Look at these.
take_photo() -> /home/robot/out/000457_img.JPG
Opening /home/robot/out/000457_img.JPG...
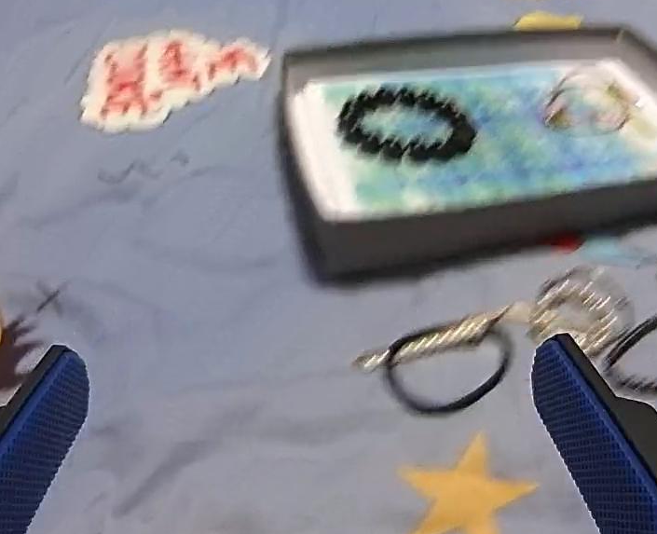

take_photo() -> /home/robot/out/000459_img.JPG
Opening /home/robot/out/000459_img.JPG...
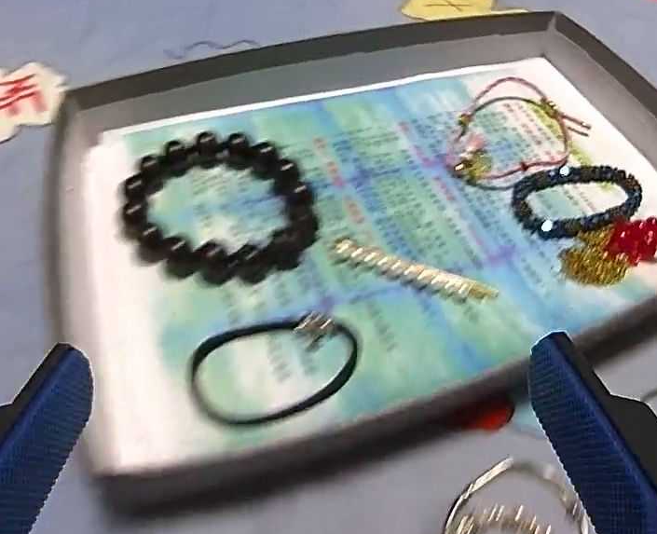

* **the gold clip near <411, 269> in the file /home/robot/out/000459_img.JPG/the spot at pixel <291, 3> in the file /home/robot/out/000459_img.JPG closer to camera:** gold clip near <411, 269> in the file /home/robot/out/000459_img.JPG
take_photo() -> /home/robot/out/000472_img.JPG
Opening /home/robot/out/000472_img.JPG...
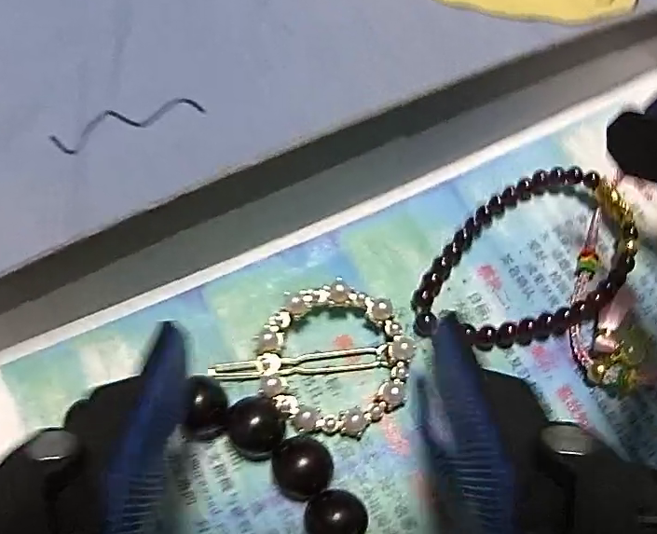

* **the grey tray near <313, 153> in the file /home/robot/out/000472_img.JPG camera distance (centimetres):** 14.2
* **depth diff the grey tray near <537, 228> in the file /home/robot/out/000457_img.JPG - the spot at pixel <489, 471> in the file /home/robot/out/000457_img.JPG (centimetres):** 7.5
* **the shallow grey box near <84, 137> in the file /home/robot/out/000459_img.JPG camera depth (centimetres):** 25.9
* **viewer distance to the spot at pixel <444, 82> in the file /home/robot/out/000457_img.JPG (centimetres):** 40.5
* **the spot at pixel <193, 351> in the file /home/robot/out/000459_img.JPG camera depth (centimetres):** 20.1
